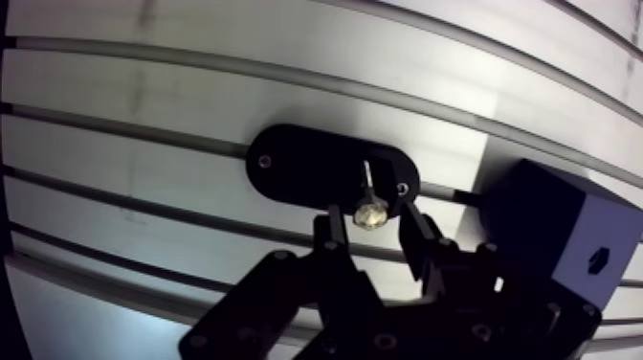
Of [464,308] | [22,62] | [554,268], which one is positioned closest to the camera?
[464,308]

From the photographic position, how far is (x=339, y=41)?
0.643 ft

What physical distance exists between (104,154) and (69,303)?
0.13 metres

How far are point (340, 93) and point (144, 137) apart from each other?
0.413 ft

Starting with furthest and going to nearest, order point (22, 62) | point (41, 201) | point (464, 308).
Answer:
point (41, 201), point (22, 62), point (464, 308)

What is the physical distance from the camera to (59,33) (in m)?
0.19

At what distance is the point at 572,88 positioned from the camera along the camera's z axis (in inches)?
8.01

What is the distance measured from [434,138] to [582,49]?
5.32 inches

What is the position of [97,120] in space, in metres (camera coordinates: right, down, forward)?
(-0.140, -0.042, 0.213)

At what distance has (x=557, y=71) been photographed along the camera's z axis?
203mm

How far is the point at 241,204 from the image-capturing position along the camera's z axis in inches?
8.96

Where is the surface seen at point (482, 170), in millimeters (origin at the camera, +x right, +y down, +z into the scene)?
(115, -8, 222)

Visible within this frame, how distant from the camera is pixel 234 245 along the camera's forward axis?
0.778 ft

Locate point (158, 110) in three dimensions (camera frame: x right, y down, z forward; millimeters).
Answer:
(-91, -44, 207)

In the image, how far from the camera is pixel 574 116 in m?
0.21

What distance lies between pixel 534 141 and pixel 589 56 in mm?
79

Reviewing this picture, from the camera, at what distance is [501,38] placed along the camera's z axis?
19.3 cm

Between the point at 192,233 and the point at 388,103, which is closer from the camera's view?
the point at 388,103

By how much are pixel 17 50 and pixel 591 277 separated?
412mm

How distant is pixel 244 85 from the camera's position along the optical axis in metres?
0.20

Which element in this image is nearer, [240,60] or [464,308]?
[464,308]

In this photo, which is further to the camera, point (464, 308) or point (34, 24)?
point (34, 24)

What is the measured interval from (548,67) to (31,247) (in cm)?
42.1
